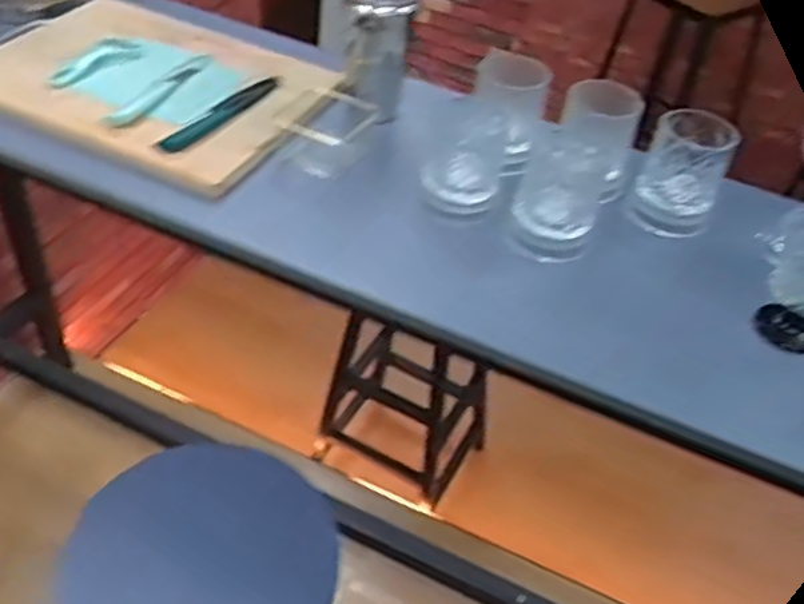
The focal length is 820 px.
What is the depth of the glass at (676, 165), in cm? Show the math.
Edges: (706, 110), (656, 235)
Actual size ≈ 14.2 cm
Size in pixels = sqrt((706 - 656)^2 + (235 - 110)^2) = 135 px
Depth = focal length * actual size / size in pixels = 820 * 14.2 / 135 = 86.3 cm
